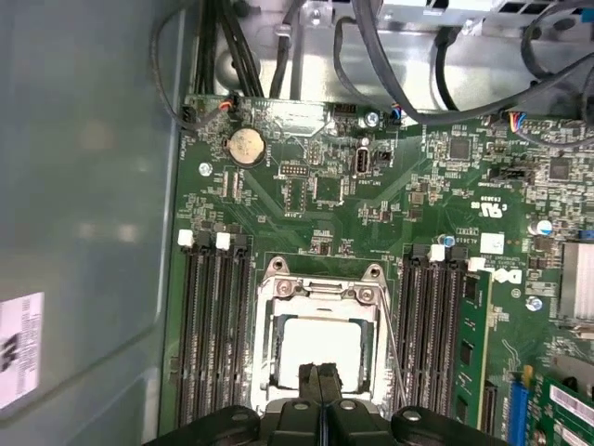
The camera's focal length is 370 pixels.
**Question:** How far does the cpu located at <316, 339> lie from the point of view of this shot?
**Answer:** 20.4 cm.

**Question:** Using depth, how far is the spot at <302, 251> from the spot at <537, 340>?
**Answer:** 14.5 cm.

**Question:** Along the viewing direction, how far away is the spot at <558, 178>?
**Answer:** 21.0 cm.

**Question:** Not the pixel distance, the real one: how far is the cpu located at <316, 339> from the spot at <58, 353>?
**Answer:** 12.4 cm.

**Question:** What's the camera depth reading for the spot at <58, 353>?
**Answer:** 12.2 cm.

